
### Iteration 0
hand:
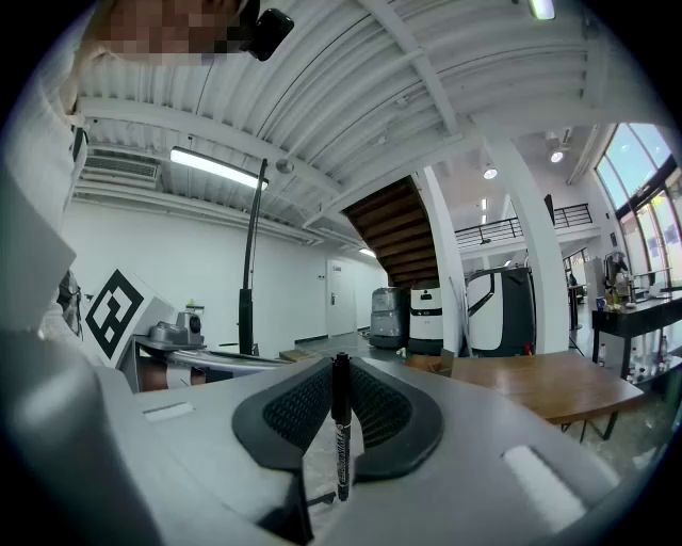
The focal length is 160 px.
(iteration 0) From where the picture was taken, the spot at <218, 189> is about 1.9 m away.

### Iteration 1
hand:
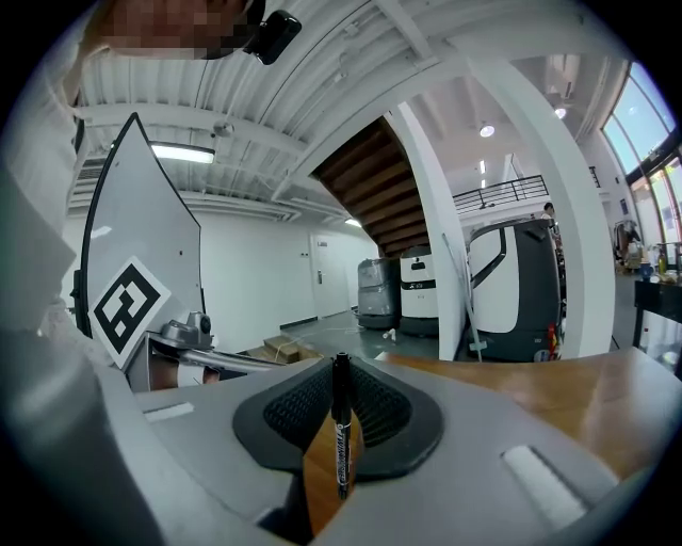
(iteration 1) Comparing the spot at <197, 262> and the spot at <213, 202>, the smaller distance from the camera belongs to the spot at <197, 262>.
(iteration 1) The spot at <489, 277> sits 0.9 m from the camera.
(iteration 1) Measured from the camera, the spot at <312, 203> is 2.6 m away.
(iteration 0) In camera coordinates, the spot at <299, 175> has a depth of 1.8 m.
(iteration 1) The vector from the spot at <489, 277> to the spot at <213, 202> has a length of 3.4 m.
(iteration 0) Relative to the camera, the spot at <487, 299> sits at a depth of 1.2 m.
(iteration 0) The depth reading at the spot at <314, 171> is 1.9 m.
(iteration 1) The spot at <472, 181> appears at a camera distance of 4.6 m.
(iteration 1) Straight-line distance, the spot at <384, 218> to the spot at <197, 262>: 2.4 m.
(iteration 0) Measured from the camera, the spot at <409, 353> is 2.1 m away.
